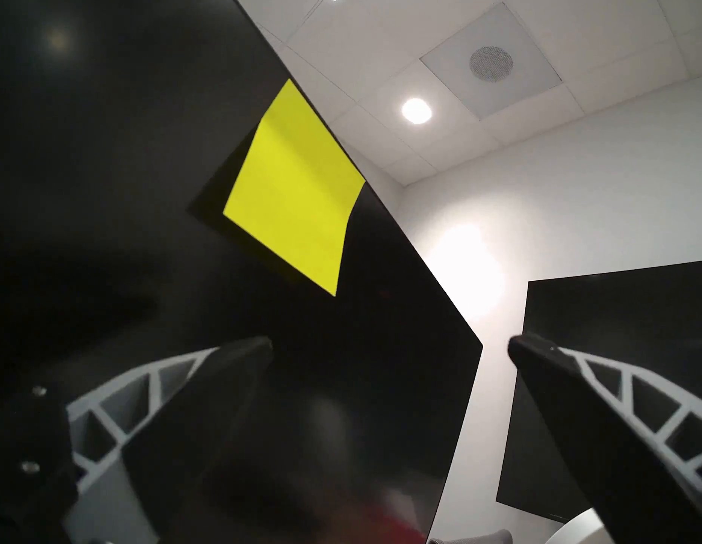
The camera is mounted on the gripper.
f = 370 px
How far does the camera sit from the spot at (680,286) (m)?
~1.078 meters.
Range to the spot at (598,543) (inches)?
~11.8 inches.
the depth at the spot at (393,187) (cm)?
~324.3 centimeters.
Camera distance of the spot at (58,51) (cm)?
~9.1 centimeters.
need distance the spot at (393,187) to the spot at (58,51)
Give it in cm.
~326.0 centimeters.
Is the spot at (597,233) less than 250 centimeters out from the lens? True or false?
True.
